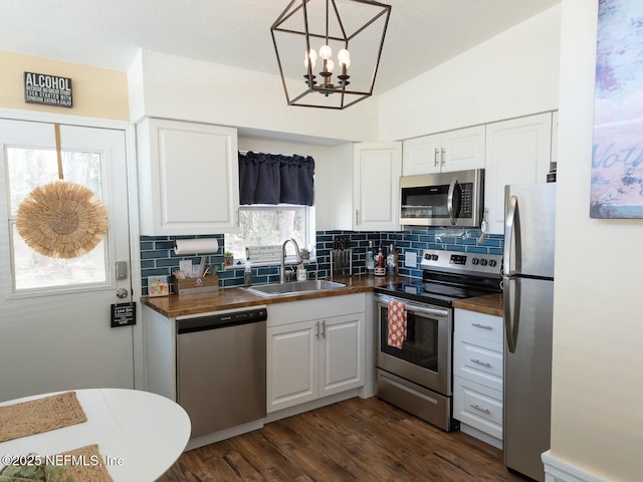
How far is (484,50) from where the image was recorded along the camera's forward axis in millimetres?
2932

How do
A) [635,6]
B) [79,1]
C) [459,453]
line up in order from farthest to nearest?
[459,453], [79,1], [635,6]

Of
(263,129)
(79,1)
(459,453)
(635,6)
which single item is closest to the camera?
(635,6)

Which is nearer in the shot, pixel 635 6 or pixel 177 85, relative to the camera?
pixel 635 6

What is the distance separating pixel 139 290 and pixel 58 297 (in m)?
0.48

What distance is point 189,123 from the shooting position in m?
2.83

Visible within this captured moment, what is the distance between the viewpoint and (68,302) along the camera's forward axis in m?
2.76

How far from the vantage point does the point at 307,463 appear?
253cm

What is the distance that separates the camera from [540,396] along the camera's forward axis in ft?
7.47

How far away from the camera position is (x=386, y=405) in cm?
329

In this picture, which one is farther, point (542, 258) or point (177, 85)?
point (177, 85)

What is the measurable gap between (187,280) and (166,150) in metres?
0.90

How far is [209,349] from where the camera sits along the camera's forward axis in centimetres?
263

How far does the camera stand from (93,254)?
284 cm

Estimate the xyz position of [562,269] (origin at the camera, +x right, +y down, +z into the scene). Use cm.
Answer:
(90, 11, 162)

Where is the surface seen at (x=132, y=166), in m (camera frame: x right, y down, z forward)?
(-1.28, -0.50, 2.91)

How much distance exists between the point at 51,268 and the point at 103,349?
63 centimetres

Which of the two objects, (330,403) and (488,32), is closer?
(488,32)

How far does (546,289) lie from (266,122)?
2110 millimetres

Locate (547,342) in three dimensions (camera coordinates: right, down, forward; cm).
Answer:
(116, 53, 223)

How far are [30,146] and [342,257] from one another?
2461 millimetres

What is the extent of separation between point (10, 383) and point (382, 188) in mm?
2897

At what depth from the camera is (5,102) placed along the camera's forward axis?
8.25 ft
